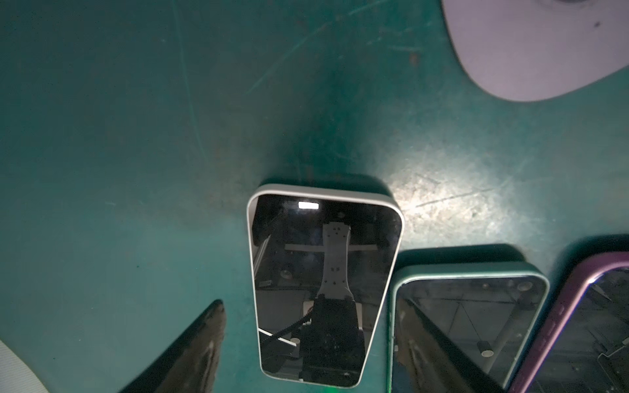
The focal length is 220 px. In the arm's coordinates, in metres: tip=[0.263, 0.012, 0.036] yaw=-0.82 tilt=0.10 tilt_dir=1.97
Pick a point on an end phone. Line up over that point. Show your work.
End phone: at (323, 282)
Spot straight below the gripper: (313, 268)
Gap right in the image ≈ 0.005 m
Gap up in the image ≈ -0.009 m
Image right, in the arm's axes = (cos(yaw), sin(yaw)) = (cos(-0.82), sin(-0.82)) = (0.682, -0.731)
Image up, in the arm's axes = (-sin(yaw), cos(yaw)) = (0.731, 0.682)
Move = gap right × image right + gap up × image up = 0.005 × (0.682, -0.731) + (-0.009) × (0.731, 0.682) = (-0.003, -0.010) m
Target = tip + move = (0.263, 0.012) + (-0.003, -0.010) = (0.260, 0.002) m
Distance to move = √((-0.003)² + (-0.010)²) = 0.010 m
Lined up already (within 0.02 m)? 0.010 < 0.02, so yes
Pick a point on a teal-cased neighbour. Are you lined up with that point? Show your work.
Teal-cased neighbour: at (469, 306)
Spot straight below the gripper: (313, 268)
Gap right in the image ≈ 0.086 m
Gap up in the image ≈ -0.019 m
Image right, in the arm's axes = (cos(yaw), sin(yaw)) = (cos(-0.82), sin(-0.82)) = (0.682, -0.731)
Image up, in the arm's axes = (-sin(yaw), cos(yaw)) = (0.731, 0.682)
Move = gap right × image right + gap up × image up = 0.086 × (0.682, -0.731) + (-0.019) × (0.731, 0.682) = (0.045, -0.076) m
Target = tip + move = (0.263, 0.012) + (0.045, -0.076) = (0.308, -0.064) m
Distance to move = √(0.045² + (-0.076)²) = 0.088 m
Lined up (within 0.02 m)? 0.088 ≥ 0.02, so no
